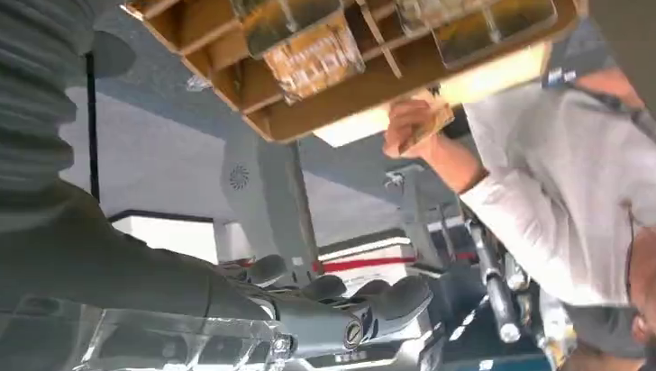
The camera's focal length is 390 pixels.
Say the depth of the point at (237, 72).
0.278 meters
Is the box at (362, 95) set back farther from the camera than the point at (286, 235)? (yes/no)
no
Identify the one closer to the camera: the point at (259, 34) or the point at (178, 229).
the point at (259, 34)
Need depth of the point at (383, 0) from the camera.
0.217 meters
The point at (174, 34) is how far from the camera?
0.231 meters
Find the distance between the point at (280, 26) and the camera.
0.208 meters
